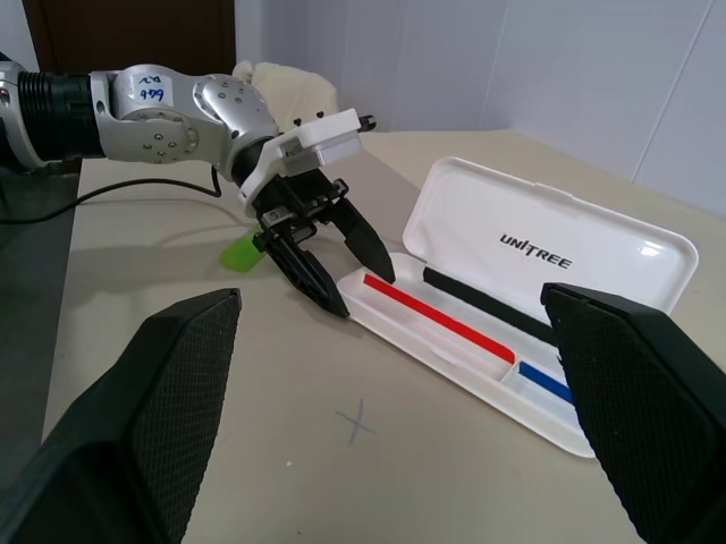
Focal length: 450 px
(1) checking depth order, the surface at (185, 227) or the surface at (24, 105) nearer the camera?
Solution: surface at (24, 105)
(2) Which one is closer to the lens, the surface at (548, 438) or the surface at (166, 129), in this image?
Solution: surface at (548, 438)
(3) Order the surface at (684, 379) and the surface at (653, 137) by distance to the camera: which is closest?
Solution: surface at (684, 379)
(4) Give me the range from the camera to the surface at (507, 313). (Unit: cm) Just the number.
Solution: 32.6
